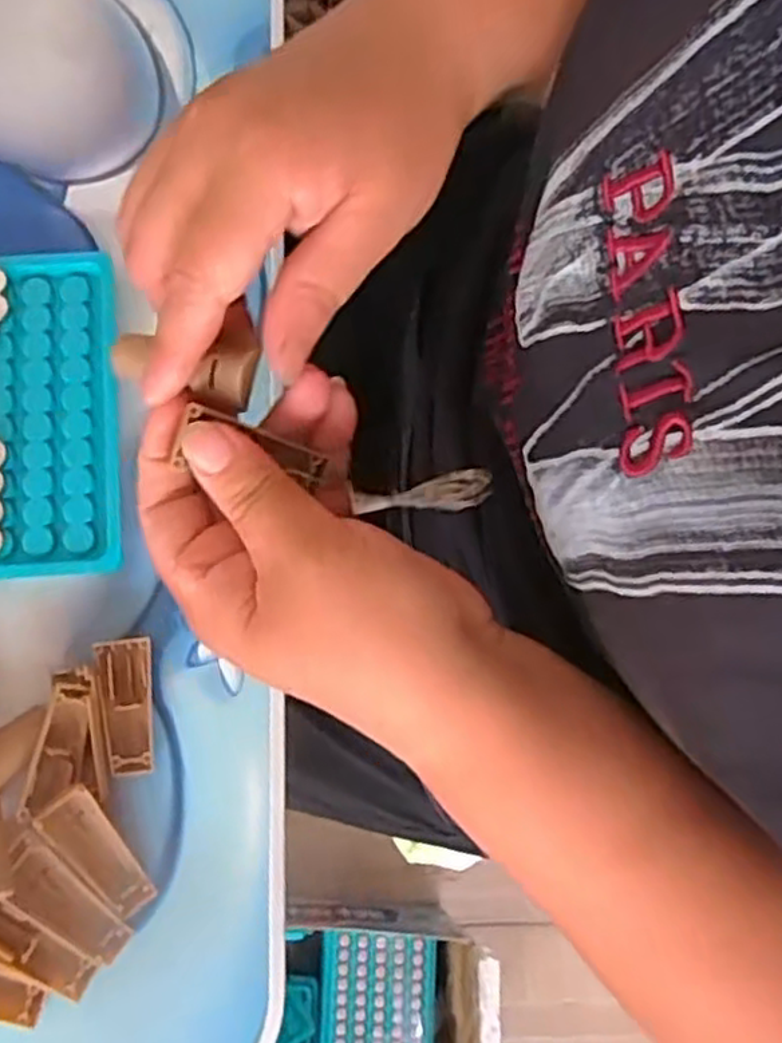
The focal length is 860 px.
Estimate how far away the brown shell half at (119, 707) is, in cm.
32.4
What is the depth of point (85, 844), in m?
0.305
